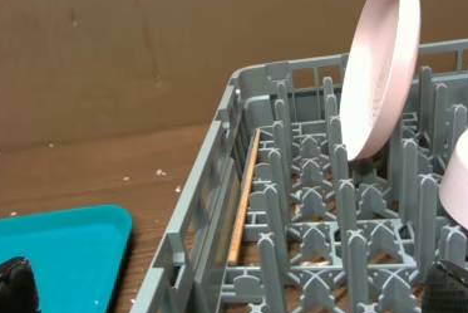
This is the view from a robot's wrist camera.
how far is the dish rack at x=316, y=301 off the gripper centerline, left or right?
6.0cm right
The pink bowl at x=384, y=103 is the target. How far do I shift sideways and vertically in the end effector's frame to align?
11.9cm right and 4.0cm down
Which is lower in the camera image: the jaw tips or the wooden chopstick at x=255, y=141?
The jaw tips
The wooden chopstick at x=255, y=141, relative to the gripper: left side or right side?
Right
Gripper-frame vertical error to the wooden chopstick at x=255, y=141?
15.6cm down
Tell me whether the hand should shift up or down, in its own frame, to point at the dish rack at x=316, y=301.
Down
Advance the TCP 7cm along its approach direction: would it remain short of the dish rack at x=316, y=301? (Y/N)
Y
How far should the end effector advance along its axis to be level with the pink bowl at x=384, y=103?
About 22.4cm
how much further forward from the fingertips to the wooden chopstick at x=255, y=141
About 39.6cm
